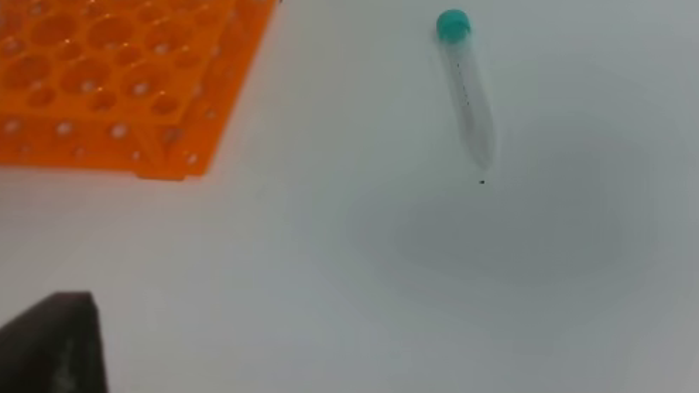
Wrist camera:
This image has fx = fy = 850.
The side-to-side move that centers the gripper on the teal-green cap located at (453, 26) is 3.2 centimeters right.
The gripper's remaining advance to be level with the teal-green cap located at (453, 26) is 44.0 centimeters.
